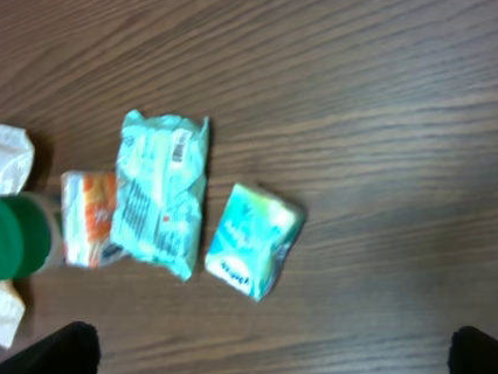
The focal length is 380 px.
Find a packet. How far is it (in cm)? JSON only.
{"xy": [161, 158], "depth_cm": 30.2}
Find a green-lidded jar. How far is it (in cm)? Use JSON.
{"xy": [13, 243], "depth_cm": 27.8}
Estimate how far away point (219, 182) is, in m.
0.31
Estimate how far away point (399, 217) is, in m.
0.27
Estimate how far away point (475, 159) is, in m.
0.25
